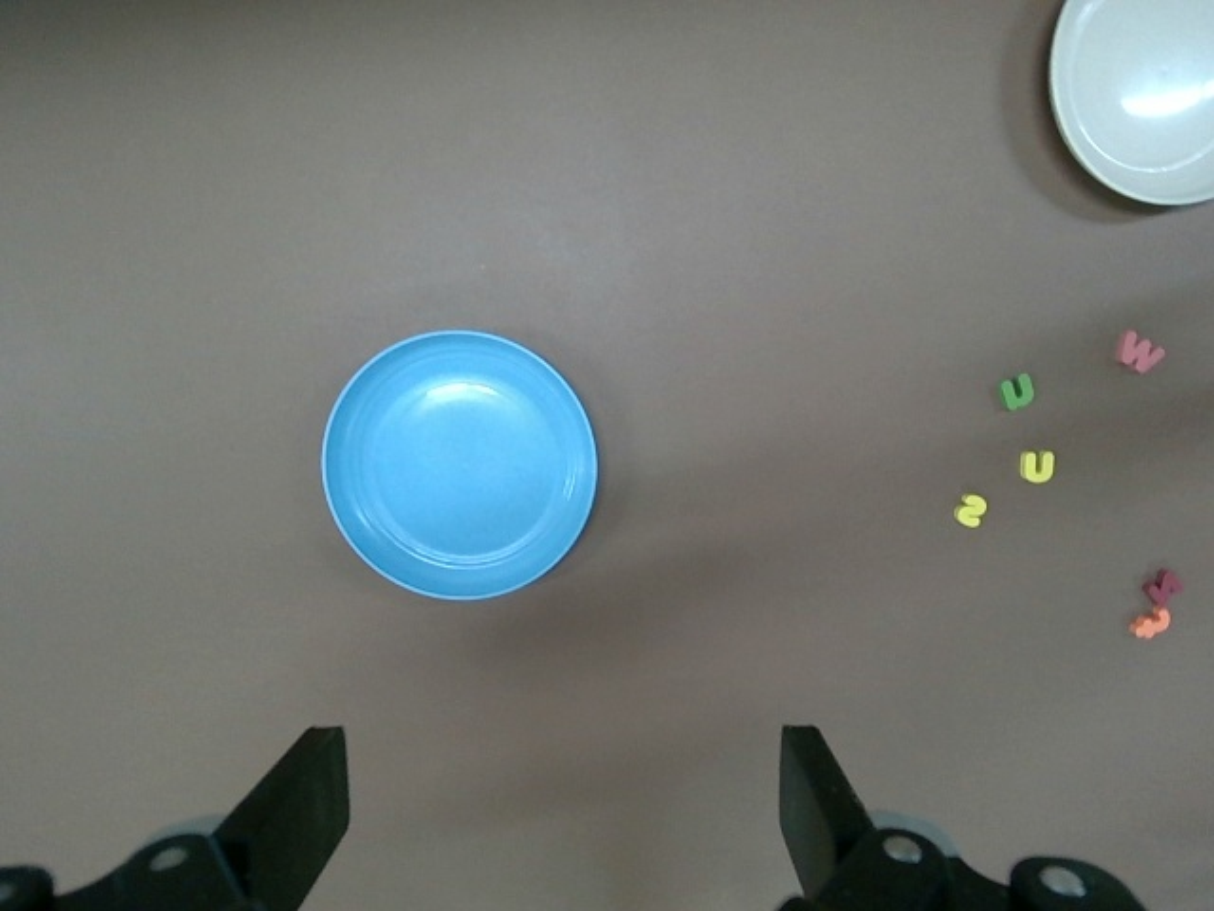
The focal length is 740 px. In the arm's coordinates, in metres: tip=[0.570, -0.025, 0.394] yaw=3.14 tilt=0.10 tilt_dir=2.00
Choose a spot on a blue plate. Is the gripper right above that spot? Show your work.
Blue plate: pixel (458, 460)
Going straight down, the gripper lands at: (577, 455)
Offset right in the picture ≈ -0.089 m
Offset up in the picture ≈ -0.003 m
Picture right, in the arm's axes = (cos(yaw), sin(yaw)) = (cos(3.14), sin(3.14)) = (-1.000, 0.002)
Picture up, in the arm's axes = (-sin(yaw), cos(yaw)) = (-0.002, -1.000)
Move = offset right × picture right + offset up × picture up = -0.089 × (-1.000, 0.002) + (-0.003) × (-0.002, -1.000) = (0.089, 0.003) m
New position = tip + move = (0.570, -0.025) + (0.089, 0.003) = (0.659, -0.022) m
Length of the move = √(0.089² + 0.003²) = 0.089 m
Lined up (within 0.02 m)? 0.089 ≥ 0.02, so no
